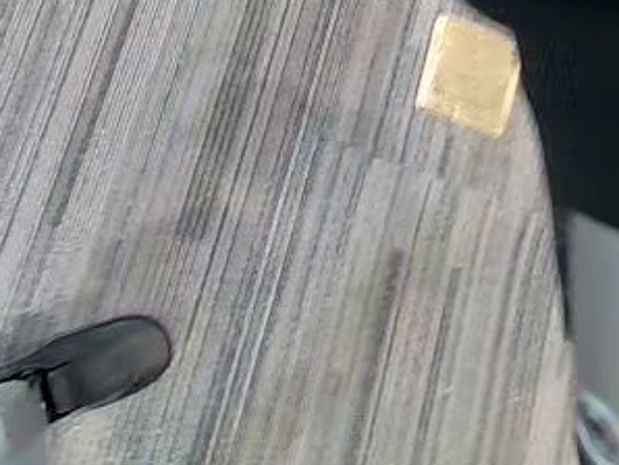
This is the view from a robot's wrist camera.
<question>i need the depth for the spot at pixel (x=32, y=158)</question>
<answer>Roughly 58.1 centimeters from the viewpoint.</answer>
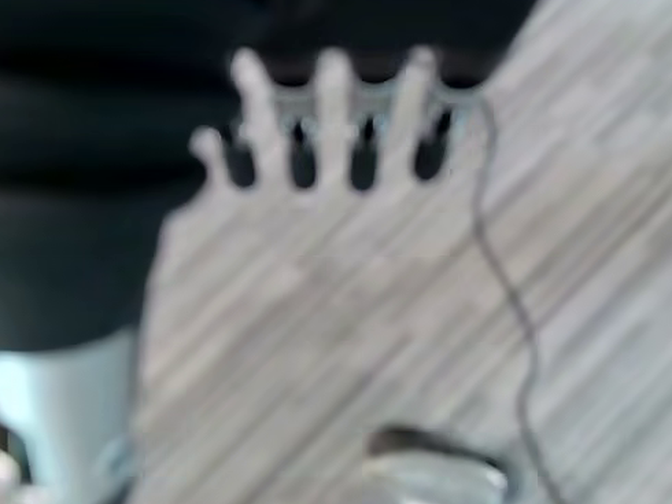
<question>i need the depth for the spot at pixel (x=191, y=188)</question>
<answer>Roughly 8.0 centimeters from the viewpoint.</answer>
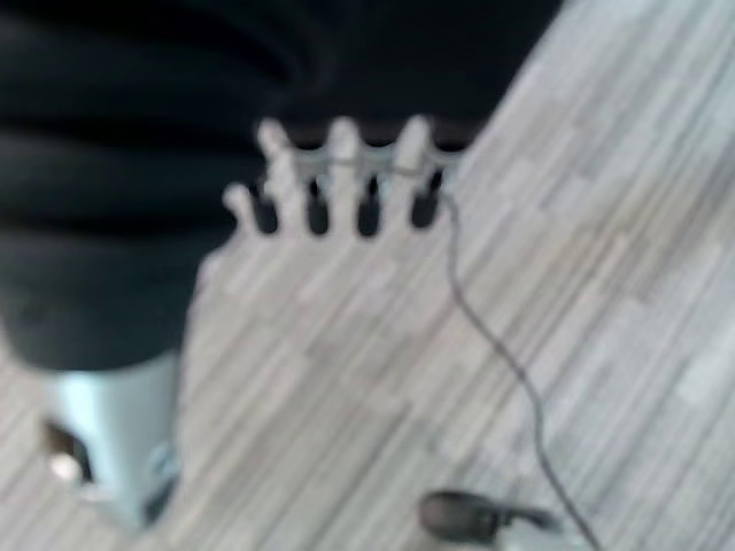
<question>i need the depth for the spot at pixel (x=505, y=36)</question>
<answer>Roughly 8.1 centimeters from the viewpoint.</answer>
